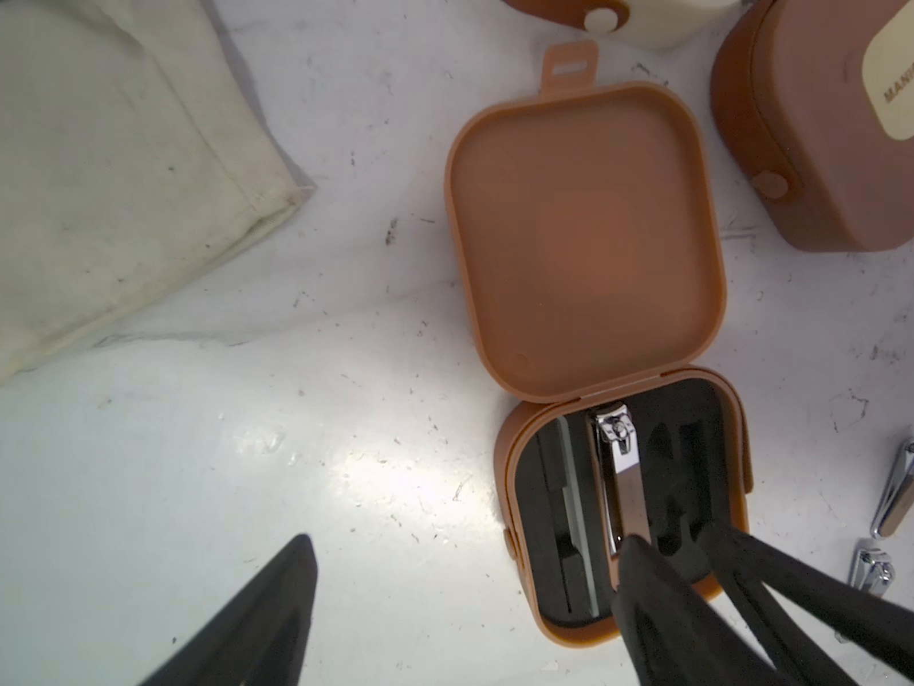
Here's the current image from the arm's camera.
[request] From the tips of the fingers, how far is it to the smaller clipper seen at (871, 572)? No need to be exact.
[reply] around 257mm
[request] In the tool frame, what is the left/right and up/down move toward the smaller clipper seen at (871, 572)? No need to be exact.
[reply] 219mm right / 114mm down
